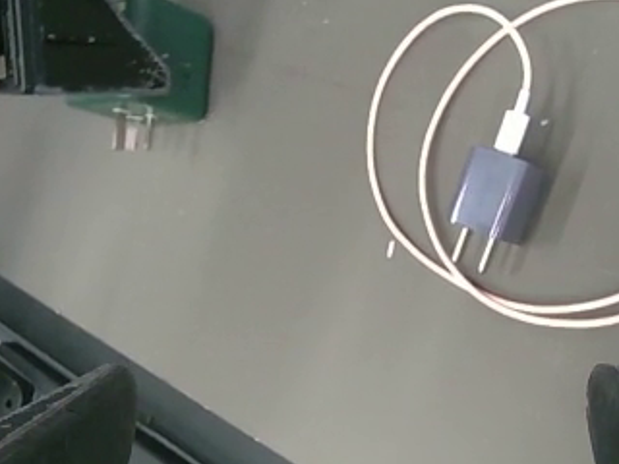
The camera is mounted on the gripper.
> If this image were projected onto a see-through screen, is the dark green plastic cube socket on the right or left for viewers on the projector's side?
Left.
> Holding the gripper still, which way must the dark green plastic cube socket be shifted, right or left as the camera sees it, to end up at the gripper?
Right.
